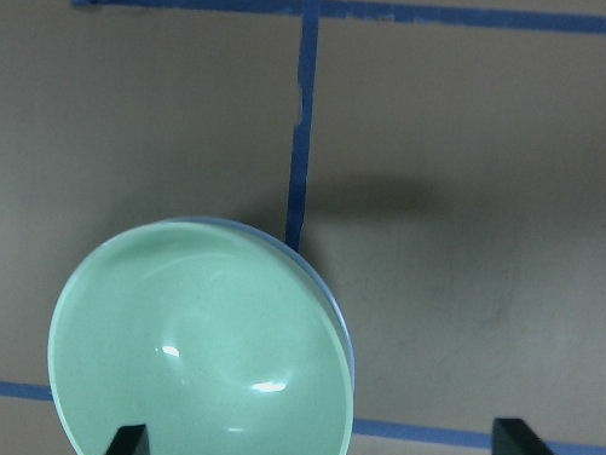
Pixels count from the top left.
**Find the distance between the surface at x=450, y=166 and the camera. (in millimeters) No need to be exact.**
325

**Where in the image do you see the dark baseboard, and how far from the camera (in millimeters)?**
Not found.

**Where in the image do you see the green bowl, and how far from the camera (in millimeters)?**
x=197, y=389, 328 mm

